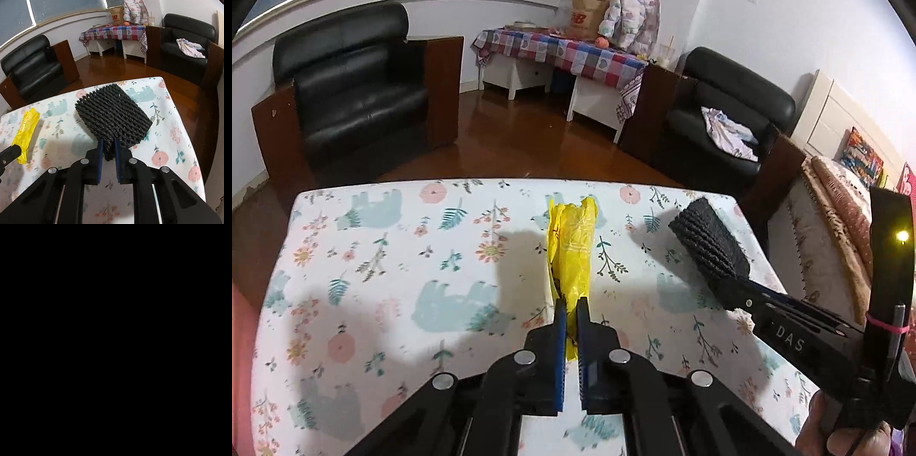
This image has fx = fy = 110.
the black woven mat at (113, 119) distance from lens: 13.9 cm.
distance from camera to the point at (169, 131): 13.7 cm.
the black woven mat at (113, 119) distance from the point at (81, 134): 6.0 cm.
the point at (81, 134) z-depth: 16.1 cm.
